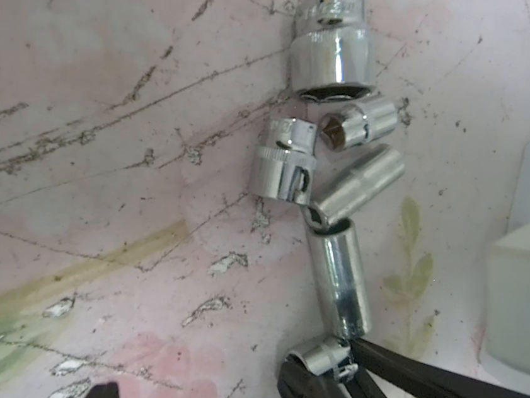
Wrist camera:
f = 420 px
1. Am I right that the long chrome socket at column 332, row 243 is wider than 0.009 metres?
Yes
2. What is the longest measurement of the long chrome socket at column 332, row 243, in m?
The span of the long chrome socket at column 332, row 243 along its longest direction is 0.048 metres.
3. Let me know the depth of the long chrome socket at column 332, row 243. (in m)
The long chrome socket at column 332, row 243 is at a depth of 0.174 metres.
